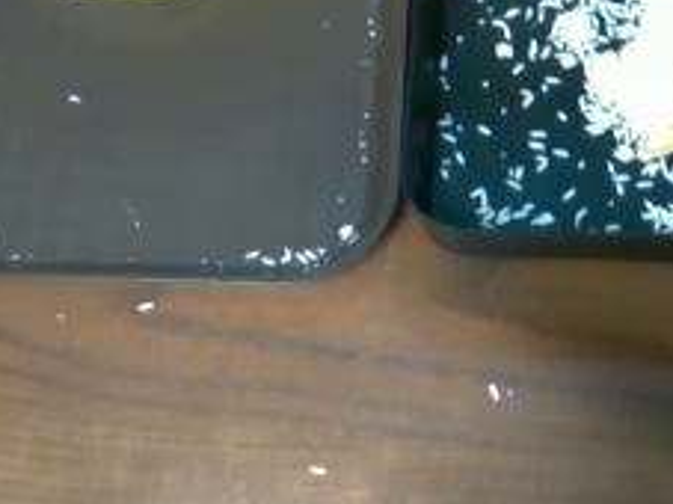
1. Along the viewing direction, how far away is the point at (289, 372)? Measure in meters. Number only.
0.395
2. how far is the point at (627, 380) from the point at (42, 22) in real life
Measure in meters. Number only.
0.321
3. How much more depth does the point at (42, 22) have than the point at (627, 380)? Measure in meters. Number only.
0.101
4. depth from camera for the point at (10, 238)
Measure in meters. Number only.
0.434
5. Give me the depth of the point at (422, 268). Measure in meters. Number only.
0.405
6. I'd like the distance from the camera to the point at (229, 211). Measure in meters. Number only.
0.424
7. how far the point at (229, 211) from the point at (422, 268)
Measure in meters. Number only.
0.087
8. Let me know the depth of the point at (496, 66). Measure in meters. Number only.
0.435
